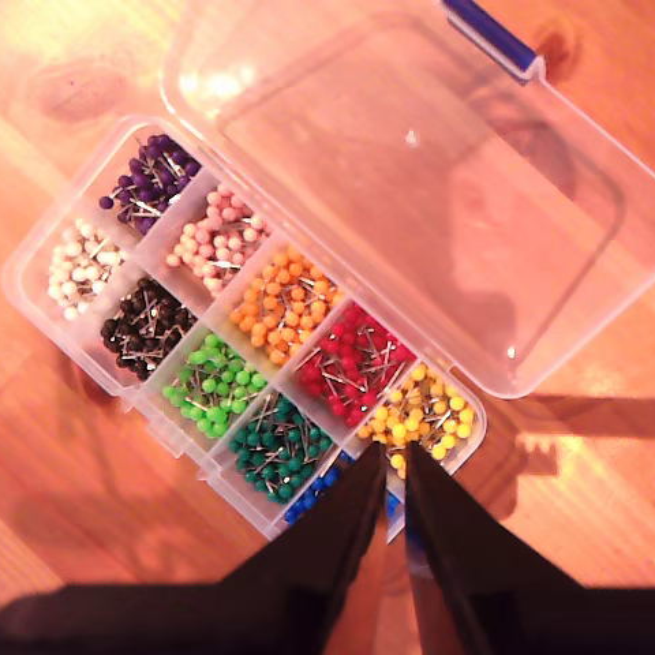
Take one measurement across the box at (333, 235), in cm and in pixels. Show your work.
Actual size ~ 13.3 cm
Edges: (164, 75), (505, 397)
Size in the image = sqrt((505 - 164)**2 + (397 - 75)**2) = 469 px
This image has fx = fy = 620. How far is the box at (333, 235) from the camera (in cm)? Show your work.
Depth = focal length * actual size / size in the image = 620 * 13.3 / 469 = 17.6 cm
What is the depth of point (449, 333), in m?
0.174
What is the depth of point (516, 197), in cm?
17.1
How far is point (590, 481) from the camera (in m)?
0.173
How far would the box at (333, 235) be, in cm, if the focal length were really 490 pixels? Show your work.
Depth = focal length * actual size / size in the image = 490 * 13.3 / 469 = 13.9 cm
